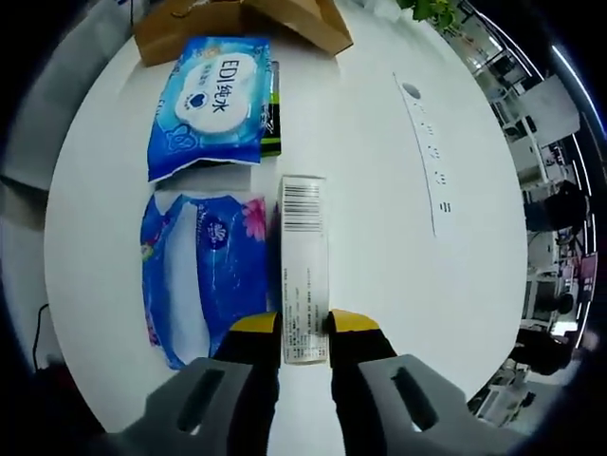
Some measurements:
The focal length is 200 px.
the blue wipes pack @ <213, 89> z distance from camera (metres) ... 0.14
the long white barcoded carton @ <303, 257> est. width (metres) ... 0.03
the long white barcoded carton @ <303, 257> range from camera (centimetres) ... 11
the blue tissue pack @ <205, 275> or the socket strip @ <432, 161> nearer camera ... blue tissue pack
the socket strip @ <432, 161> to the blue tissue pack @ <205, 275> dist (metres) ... 0.30
